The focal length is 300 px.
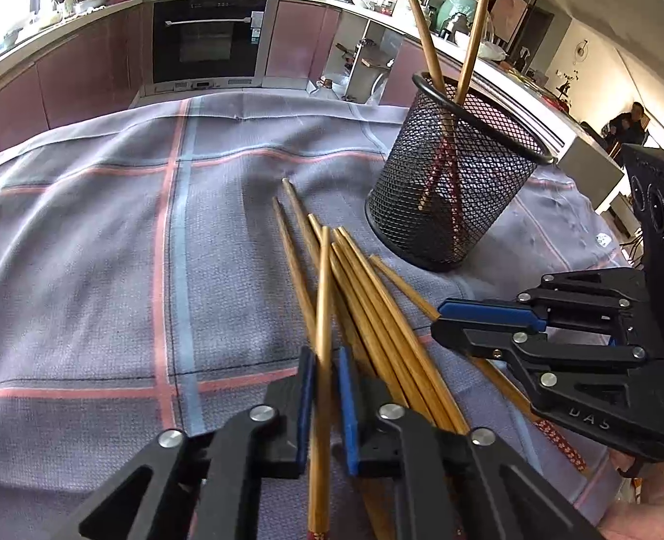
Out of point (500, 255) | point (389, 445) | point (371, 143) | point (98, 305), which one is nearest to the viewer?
point (389, 445)

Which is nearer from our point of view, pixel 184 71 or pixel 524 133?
pixel 524 133

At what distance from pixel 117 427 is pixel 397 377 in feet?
0.408

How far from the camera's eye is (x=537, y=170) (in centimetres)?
36.6

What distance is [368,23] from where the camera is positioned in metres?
1.125

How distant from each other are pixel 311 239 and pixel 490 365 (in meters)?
0.125

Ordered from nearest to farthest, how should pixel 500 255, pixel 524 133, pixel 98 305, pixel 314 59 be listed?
pixel 98 305 < pixel 524 133 < pixel 500 255 < pixel 314 59

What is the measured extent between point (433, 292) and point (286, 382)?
10.8 centimetres

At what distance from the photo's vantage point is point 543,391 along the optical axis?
0.276ft

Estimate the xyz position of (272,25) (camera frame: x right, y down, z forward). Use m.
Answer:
(-0.377, -1.634, 1.472)

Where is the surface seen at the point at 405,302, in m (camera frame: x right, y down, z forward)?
(0.040, 0.017, 0.160)

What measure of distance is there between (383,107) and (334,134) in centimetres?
10.7

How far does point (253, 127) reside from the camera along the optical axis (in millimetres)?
220

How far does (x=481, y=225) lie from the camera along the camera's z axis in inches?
6.12

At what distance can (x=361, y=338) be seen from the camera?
13.9 centimetres

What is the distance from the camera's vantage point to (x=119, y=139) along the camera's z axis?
17.1 cm

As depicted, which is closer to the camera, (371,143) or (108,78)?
(371,143)

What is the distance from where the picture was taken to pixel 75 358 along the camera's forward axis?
0.299 ft

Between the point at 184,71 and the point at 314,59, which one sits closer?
the point at 184,71

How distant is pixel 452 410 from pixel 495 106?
0.185m

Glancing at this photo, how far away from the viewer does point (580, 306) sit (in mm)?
114

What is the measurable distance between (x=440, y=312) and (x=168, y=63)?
2244 millimetres

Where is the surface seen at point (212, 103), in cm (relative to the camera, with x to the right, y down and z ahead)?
(-10.4, -14.7, 21.9)
